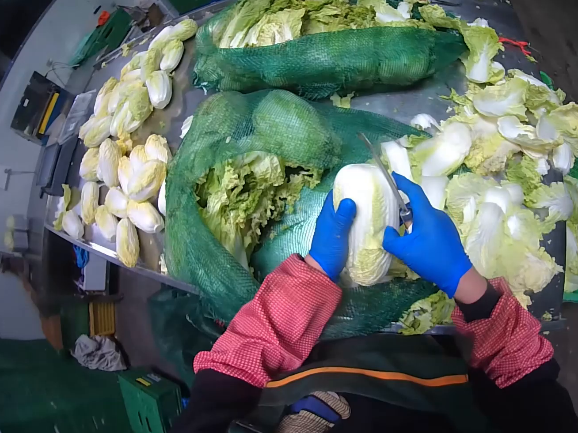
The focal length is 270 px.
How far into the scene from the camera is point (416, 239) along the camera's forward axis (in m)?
0.276

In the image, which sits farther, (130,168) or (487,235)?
(130,168)

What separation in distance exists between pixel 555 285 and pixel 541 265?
0.295 ft

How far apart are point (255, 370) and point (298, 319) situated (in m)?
0.093

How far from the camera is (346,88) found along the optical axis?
23.14 inches

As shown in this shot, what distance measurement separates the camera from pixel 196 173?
0.527 m

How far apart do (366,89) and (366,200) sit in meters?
0.404

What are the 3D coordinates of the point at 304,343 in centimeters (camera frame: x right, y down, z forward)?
(1.6, 18.1, 35.8)

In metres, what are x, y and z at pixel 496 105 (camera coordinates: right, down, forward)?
(0.469, -0.266, 0.453)

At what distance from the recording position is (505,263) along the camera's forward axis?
348 mm

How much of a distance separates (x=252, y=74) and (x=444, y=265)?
1.854ft

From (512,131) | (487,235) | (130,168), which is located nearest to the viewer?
(487,235)

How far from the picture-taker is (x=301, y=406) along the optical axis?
8.27 inches

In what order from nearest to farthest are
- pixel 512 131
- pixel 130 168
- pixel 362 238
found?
pixel 362 238
pixel 512 131
pixel 130 168

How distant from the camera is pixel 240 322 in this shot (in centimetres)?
35.7

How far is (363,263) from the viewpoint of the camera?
0.329 metres

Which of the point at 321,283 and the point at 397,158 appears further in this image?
the point at 397,158

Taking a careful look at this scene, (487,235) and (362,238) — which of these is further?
(487,235)

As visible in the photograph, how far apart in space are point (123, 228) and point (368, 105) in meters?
0.793

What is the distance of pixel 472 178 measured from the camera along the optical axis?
43.4 cm

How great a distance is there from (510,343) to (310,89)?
1.964 ft

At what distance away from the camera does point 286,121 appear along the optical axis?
1.708 feet

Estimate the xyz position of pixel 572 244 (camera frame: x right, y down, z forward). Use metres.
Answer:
(0.915, 0.104, 0.516)
